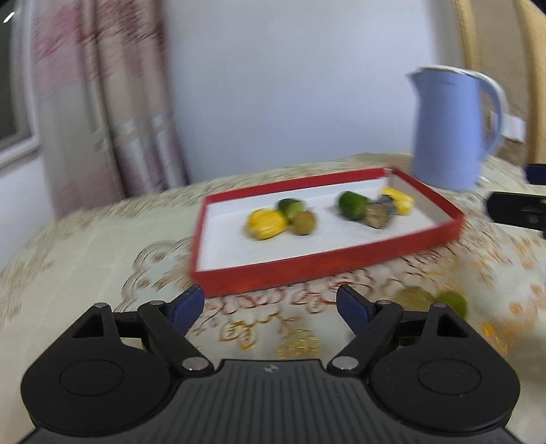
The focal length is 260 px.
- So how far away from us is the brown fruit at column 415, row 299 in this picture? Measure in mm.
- 160 mm
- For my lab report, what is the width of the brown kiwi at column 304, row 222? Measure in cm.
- 3 cm
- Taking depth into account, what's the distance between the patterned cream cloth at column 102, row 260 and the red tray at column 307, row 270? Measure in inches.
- 11 in
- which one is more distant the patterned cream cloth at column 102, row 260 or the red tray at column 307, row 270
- the patterned cream cloth
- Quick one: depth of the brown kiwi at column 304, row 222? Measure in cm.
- 30 cm
